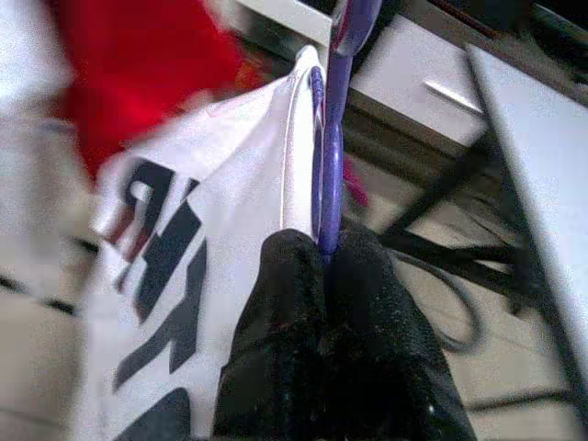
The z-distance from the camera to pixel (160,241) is 25.5 cm.
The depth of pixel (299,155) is 11.9 cm.
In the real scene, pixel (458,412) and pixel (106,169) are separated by 33.7 cm, point to point.
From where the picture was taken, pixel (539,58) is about 86.0 cm away.
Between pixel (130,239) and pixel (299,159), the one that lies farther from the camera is pixel (130,239).
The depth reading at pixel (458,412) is 5.4 cm.
